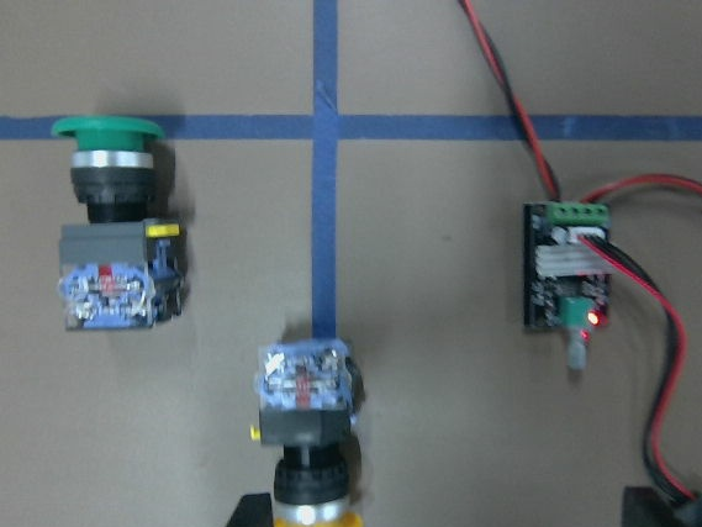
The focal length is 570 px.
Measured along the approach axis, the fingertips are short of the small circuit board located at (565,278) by 7.7 centimeters.
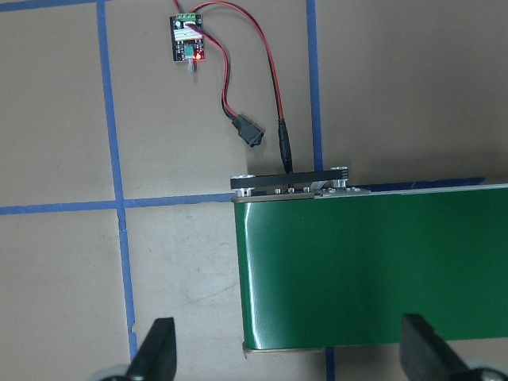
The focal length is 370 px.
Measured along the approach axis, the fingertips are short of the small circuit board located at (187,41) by 27.5 centimeters.
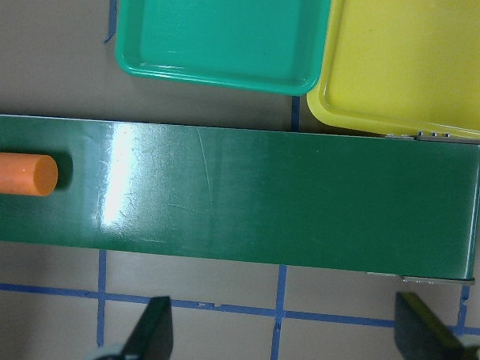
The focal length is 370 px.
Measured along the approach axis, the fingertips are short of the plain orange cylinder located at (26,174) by 23.9 centimeters.
